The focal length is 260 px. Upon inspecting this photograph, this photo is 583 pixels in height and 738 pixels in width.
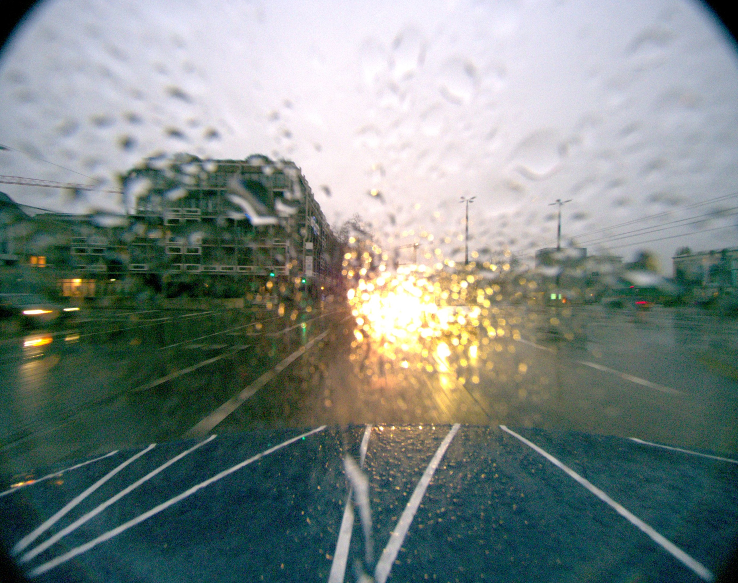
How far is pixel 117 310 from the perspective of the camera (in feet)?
61.1

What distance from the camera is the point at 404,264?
35.1 m

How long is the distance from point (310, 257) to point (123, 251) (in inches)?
1156

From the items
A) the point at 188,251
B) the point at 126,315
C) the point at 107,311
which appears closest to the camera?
the point at 126,315

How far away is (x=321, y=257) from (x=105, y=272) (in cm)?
3354

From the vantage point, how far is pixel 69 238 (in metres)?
6.70

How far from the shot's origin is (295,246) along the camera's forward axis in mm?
38431

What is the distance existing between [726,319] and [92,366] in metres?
14.8

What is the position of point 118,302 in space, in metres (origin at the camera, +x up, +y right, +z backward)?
(-0.62, -19.43, -19.95)

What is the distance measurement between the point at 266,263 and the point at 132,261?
1858 cm

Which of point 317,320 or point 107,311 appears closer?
point 317,320

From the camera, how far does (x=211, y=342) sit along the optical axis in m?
8.81

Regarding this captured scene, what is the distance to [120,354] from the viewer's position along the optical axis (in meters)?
7.22

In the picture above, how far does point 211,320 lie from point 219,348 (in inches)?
501

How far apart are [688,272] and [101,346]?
78.5 meters

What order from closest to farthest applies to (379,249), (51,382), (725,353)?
1. (51,382)
2. (725,353)
3. (379,249)

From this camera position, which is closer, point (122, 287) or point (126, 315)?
point (126, 315)

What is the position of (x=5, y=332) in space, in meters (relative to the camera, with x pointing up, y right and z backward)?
(-1.53, -14.69, -10.42)

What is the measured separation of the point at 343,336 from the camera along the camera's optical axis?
9740 mm

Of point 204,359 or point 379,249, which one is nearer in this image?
point 204,359

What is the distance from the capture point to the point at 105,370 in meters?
5.78

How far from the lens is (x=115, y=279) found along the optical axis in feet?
132

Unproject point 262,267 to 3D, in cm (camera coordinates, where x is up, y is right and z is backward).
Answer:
(385, -1547, -3716)
